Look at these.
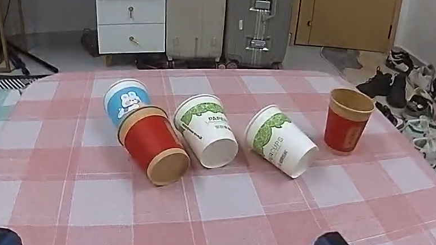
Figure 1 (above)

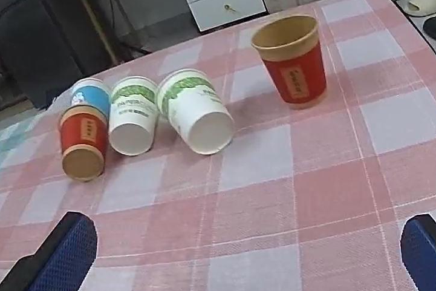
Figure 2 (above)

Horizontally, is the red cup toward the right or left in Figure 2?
right
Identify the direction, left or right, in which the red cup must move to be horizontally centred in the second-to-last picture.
right
